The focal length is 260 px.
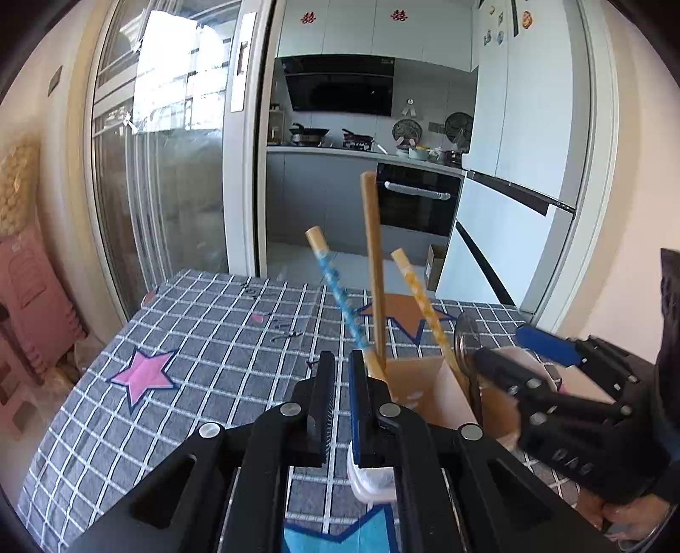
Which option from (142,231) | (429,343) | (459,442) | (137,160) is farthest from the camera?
(142,231)

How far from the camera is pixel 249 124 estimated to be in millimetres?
374

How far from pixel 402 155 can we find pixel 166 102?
1.74 meters

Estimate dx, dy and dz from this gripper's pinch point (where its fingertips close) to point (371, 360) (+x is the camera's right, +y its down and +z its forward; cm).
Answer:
(1.8, 0.8, 2.8)

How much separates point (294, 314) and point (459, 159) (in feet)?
6.30

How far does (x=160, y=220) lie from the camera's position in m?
0.55

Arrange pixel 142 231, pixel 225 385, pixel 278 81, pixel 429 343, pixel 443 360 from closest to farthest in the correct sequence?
pixel 443 360 < pixel 225 385 < pixel 429 343 < pixel 142 231 < pixel 278 81

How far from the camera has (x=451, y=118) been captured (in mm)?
1737

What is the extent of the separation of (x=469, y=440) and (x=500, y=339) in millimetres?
429

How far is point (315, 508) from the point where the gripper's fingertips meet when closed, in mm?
169

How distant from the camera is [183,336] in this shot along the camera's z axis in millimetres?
346

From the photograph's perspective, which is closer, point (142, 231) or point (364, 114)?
point (142, 231)

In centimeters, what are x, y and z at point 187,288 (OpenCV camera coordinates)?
(-31.2, -0.6, 46.1)

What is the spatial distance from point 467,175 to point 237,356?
127.8cm

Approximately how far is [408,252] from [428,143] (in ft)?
3.24

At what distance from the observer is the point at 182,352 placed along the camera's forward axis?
12.52 inches

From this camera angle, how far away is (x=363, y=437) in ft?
0.23

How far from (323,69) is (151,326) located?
84.75 inches

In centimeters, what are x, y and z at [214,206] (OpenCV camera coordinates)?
(-28.1, -18.6, 50.6)

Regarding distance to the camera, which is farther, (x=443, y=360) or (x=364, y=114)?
(x=364, y=114)

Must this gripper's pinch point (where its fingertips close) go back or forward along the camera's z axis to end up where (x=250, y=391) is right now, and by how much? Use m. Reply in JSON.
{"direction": "forward", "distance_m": 0.155}

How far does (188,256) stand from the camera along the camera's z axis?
623 millimetres

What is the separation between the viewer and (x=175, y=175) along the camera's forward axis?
50.1cm

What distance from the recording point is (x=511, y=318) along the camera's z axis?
1.525 ft

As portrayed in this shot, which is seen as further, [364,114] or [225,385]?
[364,114]

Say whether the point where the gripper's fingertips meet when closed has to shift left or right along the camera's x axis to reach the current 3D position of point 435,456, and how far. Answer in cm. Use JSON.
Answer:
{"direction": "right", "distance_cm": 2.4}

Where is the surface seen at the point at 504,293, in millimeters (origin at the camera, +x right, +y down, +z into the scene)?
(450, 7, 633)
